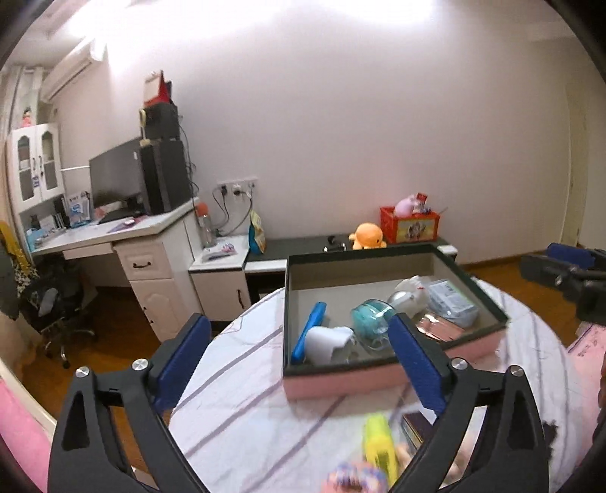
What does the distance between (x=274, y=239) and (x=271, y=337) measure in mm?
1150

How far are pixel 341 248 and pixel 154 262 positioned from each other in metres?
0.906

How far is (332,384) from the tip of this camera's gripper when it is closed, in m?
0.120

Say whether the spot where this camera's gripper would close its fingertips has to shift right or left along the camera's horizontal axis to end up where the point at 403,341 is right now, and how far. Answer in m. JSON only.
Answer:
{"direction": "right", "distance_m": 0.047}

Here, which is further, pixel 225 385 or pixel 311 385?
pixel 225 385

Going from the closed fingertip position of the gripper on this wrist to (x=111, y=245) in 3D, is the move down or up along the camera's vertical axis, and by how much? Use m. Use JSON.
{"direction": "up", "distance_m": 0.056}

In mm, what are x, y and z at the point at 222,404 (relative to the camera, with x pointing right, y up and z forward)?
(-79, -165, 200)

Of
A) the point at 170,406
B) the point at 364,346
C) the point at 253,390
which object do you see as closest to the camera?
the point at 170,406

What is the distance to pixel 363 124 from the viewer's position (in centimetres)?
115.8

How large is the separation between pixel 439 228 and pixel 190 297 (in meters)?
1.626

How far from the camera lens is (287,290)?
30.7 cm

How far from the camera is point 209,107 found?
1.097m

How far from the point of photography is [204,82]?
1.026m

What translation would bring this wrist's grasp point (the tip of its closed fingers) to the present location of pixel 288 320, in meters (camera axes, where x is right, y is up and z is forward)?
(-0.010, -0.052, 0.146)

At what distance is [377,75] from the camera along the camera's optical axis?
1027 mm

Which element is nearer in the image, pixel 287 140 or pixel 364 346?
pixel 364 346

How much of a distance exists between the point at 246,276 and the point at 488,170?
72.39 inches

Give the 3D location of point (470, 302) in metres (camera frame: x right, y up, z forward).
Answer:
(0.249, -0.075, 0.260)

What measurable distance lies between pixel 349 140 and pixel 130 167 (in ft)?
4.245

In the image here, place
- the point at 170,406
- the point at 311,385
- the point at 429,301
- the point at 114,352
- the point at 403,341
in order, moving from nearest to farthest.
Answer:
the point at 170,406
the point at 403,341
the point at 311,385
the point at 429,301
the point at 114,352

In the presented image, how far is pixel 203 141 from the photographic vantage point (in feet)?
3.865

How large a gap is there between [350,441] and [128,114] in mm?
1832

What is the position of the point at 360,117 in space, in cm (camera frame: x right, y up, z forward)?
(36.2, 75.1, 114.1)

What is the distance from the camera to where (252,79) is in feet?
3.406

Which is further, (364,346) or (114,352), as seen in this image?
(114,352)

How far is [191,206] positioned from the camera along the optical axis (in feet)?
3.840
